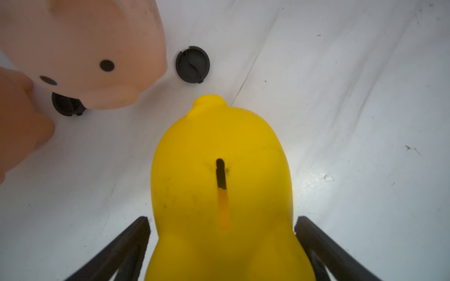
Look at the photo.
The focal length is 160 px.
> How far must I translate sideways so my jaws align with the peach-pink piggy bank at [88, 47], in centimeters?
Left: 7.5 cm.
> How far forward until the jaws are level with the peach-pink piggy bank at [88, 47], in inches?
1.4 in.
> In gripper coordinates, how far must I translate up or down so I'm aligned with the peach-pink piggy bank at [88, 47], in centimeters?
Up: 9.0 cm.
